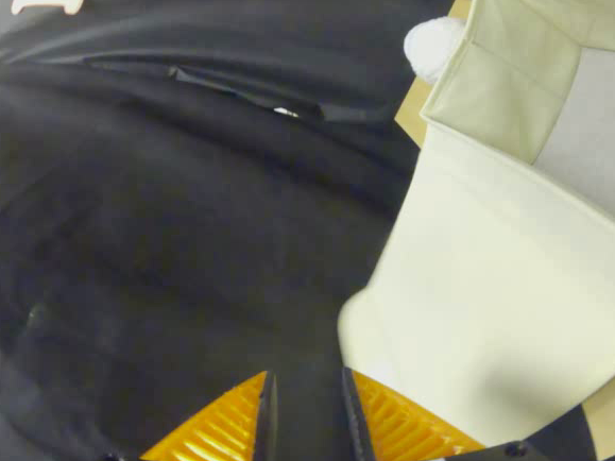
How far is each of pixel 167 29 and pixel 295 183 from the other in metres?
0.587

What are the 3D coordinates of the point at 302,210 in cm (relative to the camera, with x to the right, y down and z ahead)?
(-0.8, -3.4, 52.6)

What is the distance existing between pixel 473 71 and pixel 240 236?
35.2 cm

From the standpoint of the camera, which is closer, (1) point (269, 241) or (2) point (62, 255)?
(2) point (62, 255)

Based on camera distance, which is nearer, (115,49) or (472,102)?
(472,102)

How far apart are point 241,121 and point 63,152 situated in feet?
1.166

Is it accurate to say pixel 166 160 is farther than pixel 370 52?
No

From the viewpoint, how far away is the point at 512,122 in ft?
0.979

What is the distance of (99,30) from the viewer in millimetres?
630

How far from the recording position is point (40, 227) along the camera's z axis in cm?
34.1

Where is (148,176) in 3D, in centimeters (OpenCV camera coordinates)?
(-22.9, -9.0, 46.1)

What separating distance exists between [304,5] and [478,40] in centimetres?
61.1

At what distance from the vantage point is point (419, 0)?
0.645 metres

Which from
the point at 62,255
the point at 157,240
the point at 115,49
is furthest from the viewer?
the point at 115,49

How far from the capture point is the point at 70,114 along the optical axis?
0.505 meters

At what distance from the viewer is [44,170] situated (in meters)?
0.399

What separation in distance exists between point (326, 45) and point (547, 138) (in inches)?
24.47

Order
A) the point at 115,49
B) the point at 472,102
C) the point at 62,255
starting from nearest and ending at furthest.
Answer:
the point at 472,102 < the point at 62,255 < the point at 115,49

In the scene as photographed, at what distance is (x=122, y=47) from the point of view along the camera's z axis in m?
0.676

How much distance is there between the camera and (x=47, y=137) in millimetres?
447

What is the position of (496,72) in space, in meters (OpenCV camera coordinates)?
(0.178, -0.172, 0.262)

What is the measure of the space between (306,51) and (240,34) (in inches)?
6.61

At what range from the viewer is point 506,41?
239mm
